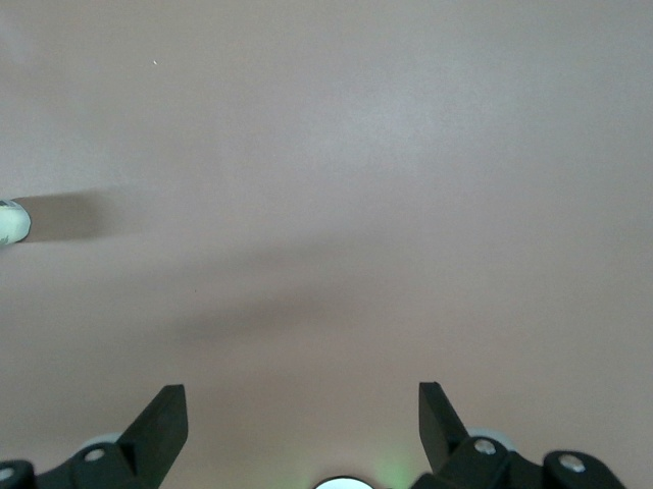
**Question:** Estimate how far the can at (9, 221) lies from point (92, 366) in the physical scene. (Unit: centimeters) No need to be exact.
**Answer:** approx. 28 centimeters

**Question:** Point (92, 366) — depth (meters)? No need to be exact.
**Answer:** approx. 0.70 meters

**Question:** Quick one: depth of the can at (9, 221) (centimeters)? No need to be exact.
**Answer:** approx. 61 centimeters

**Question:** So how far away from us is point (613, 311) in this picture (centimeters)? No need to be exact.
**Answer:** approx. 65 centimeters

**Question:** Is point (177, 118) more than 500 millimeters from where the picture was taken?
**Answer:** yes

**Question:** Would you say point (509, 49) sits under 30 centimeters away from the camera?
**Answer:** no

